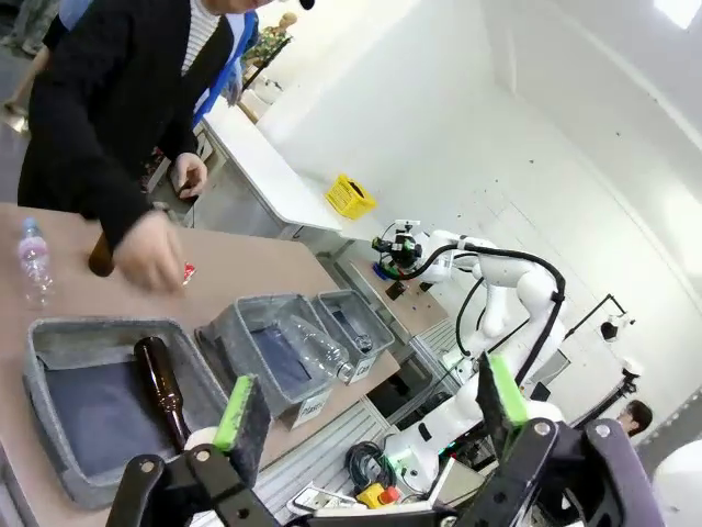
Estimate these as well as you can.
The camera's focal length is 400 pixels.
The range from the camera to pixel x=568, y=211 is 11 ft.
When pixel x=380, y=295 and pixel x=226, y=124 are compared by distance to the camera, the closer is pixel x=226, y=124.
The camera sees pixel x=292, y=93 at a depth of 7 ft.
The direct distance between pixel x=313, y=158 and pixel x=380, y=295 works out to 3 ft.
